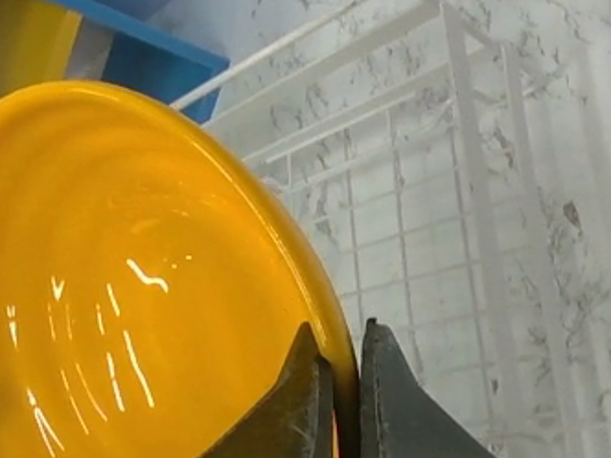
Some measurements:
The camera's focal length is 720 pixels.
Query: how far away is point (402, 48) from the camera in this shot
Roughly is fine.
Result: It's 0.48 meters away.
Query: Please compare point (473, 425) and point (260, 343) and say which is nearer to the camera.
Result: Should be point (260, 343).
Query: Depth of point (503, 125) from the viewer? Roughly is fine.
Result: I'd estimate 0.41 meters.
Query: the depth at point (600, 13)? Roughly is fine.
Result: Roughly 0.38 meters.
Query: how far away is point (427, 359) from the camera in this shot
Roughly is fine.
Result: I'd estimate 0.42 meters.
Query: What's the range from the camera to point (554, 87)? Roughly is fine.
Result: Close to 0.39 meters.
